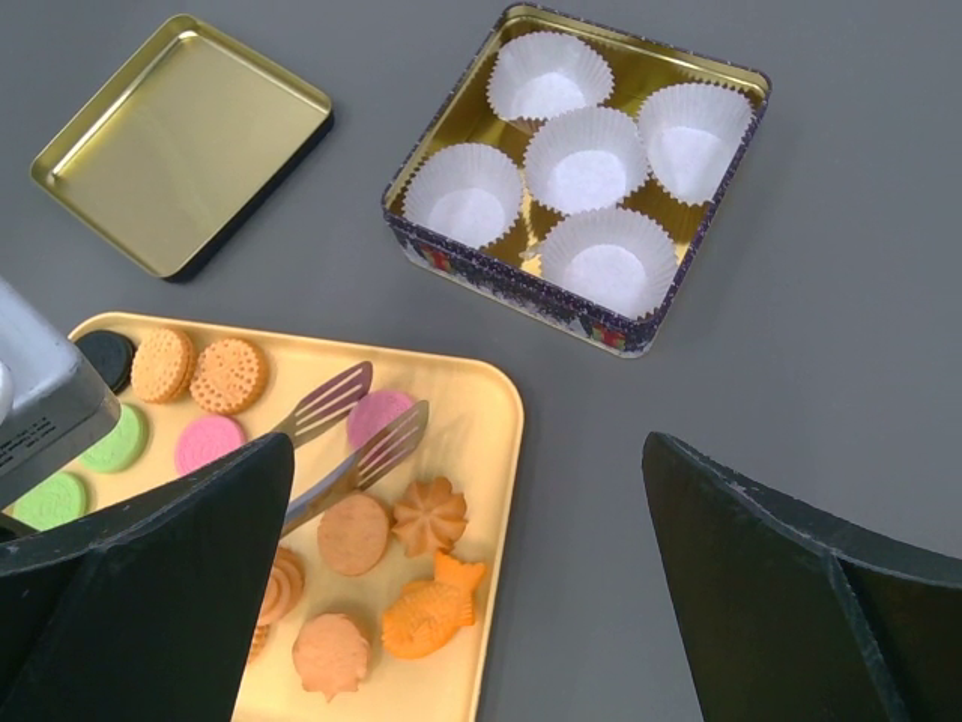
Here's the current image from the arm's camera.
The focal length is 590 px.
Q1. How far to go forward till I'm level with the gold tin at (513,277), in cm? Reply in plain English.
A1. Only counting the approach direction, the gold tin at (513,277) is forward of the fingertip plane by 16.3 cm.

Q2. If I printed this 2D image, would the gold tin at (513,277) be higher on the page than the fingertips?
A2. Yes.

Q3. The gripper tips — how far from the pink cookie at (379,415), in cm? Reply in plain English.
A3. The pink cookie at (379,415) is located 20.3 cm from the end effector's fingertips.

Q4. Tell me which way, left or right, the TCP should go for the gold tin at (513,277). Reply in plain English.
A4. Measured against the claw, the gold tin at (513,277) lies right.

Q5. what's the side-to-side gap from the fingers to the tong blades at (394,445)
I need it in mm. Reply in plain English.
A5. The left-right offset of the tong blades at (394,445) with respect to the end effector is 44 mm to the left.

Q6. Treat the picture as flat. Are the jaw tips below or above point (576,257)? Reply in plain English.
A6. In the picture, the jaw tips are below point (576,257).

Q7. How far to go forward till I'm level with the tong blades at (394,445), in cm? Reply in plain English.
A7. The approach depth from the fingertips to the tong blades at (394,445) is about 9.6 cm.

